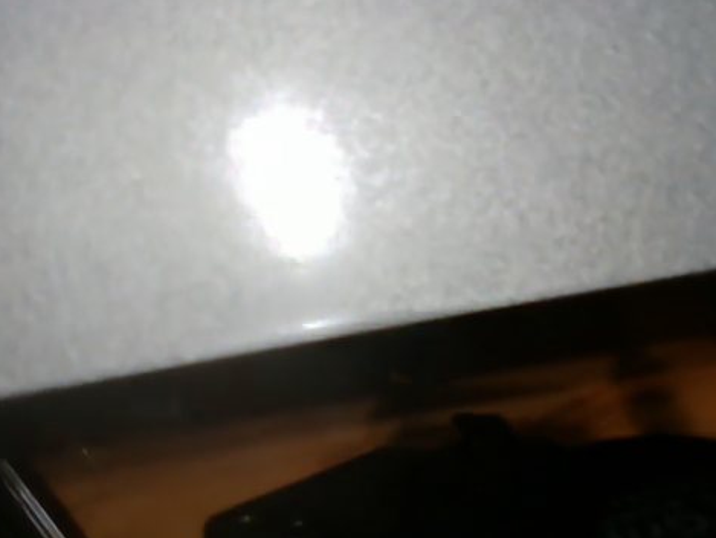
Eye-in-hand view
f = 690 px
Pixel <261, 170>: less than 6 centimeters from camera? no
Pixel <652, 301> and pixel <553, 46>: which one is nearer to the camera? That's pixel <553, 46>.
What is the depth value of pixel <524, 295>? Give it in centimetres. About 7.7 centimeters from the camera.
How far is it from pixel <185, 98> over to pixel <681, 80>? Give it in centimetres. It comes to 5.7 centimeters.
